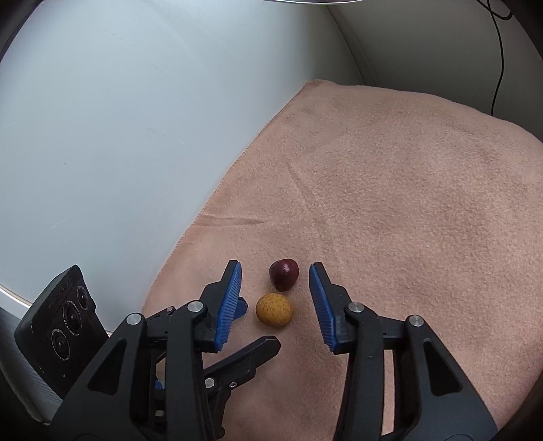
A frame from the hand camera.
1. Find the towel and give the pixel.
407,204
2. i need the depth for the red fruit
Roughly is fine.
5 inches
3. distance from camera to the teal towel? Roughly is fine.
not found
